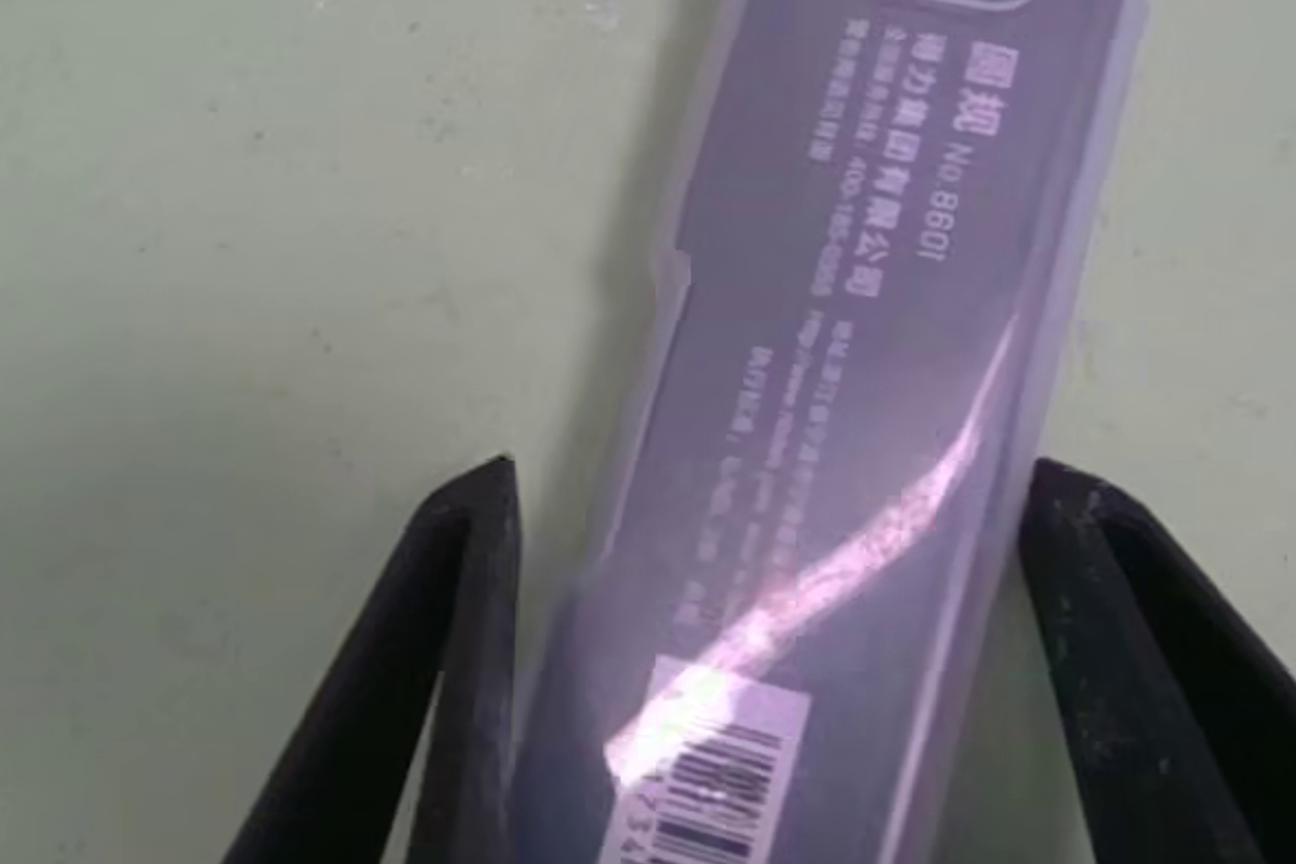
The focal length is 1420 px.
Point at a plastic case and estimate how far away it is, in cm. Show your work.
Position in the image: (757, 665)
Edges: (619, 468), (1004, 565)
Span in the image = √((1004 − 619)² + (565 − 468)²) = 397 px
True span ≈ 3.5 cm
Distance = focal length × true span / span in the image = 1420 × 3.5 / 397 = 12.5 cm
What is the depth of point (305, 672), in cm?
13.3
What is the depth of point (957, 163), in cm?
11.9
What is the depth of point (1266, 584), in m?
0.123
